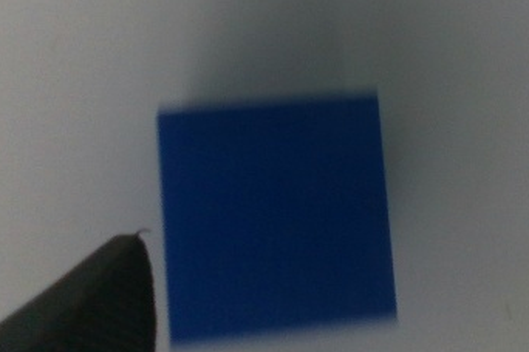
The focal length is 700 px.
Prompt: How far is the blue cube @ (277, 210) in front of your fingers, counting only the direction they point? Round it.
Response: In the gripper's forward direction, the gap from the tips to the blue cube @ (277, 210) measures 4 cm.

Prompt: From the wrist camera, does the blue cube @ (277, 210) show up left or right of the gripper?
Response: The blue cube @ (277, 210) lies to the gripper's left.

